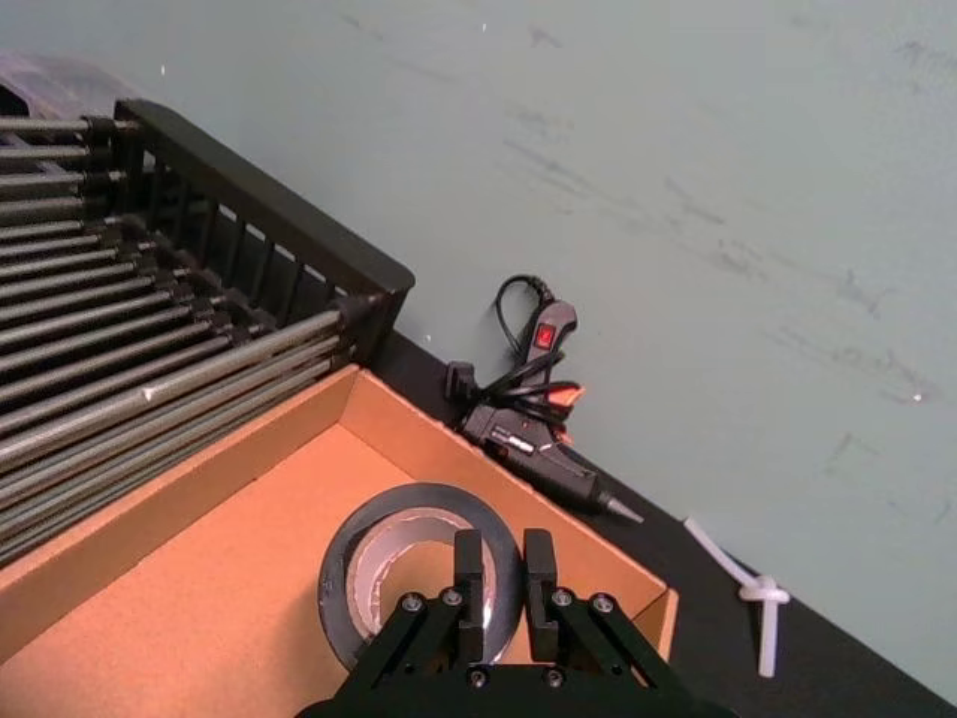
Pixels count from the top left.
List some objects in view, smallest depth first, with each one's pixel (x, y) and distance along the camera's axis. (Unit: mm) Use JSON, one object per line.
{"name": "orange cardboard box", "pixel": [193, 593], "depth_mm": 225}
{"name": "black roller rack", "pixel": [160, 290], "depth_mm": 343}
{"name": "black glue gun", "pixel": [519, 419], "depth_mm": 354}
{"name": "clear plastic container", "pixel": [36, 86], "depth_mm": 406}

